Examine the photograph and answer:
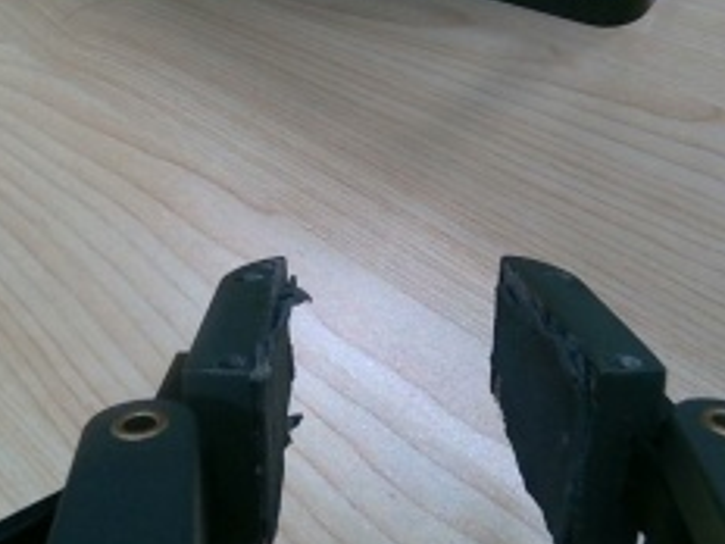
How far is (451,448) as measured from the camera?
6.03 inches

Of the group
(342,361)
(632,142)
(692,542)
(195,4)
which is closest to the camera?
(692,542)

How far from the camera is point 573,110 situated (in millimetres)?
199

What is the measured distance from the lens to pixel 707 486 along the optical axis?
6.1 cm

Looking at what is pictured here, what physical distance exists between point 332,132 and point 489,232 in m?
0.061

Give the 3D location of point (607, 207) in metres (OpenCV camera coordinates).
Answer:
(0.064, -0.017, 0.180)

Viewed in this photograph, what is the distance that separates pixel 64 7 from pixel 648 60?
223mm

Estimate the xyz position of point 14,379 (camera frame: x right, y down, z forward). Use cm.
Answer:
(-9.6, 3.0, 18.2)

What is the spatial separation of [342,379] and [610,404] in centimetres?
10.0

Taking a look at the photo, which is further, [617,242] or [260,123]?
[260,123]

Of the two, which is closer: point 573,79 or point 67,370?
point 67,370

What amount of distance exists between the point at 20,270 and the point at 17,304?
12mm

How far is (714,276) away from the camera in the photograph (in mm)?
165

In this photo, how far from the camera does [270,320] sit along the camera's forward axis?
0.086m

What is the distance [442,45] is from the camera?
22.2 centimetres

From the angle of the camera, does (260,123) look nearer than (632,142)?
No

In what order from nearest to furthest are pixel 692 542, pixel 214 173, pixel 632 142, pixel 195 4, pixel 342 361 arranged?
pixel 692 542, pixel 342 361, pixel 632 142, pixel 214 173, pixel 195 4

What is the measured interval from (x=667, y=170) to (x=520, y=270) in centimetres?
10.8

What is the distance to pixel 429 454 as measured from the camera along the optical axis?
15.3 centimetres

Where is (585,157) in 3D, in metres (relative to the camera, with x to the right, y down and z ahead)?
(0.061, -0.031, 0.189)

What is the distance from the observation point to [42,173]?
0.223 meters

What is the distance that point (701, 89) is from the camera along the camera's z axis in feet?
0.640

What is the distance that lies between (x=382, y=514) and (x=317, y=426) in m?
0.026
